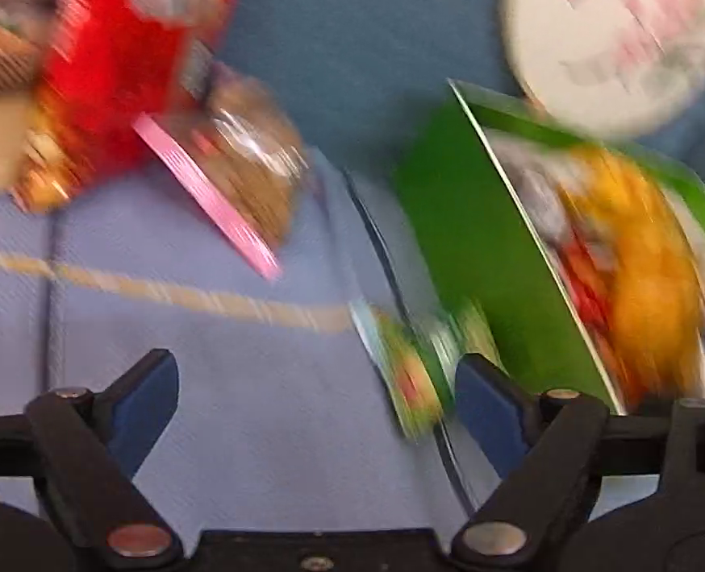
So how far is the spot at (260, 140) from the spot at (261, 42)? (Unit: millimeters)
My estimate is 64 mm.

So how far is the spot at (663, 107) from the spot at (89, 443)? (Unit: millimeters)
My estimate is 426 mm.

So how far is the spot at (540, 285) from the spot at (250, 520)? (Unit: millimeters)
My estimate is 144 mm.

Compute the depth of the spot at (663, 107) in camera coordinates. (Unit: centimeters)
The camera is 37.9 cm from the spot at (663, 107).

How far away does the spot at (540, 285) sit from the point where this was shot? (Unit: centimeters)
Its depth is about 23.9 cm.

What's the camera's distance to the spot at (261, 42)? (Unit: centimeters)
The camera is 26.6 cm from the spot at (261, 42).

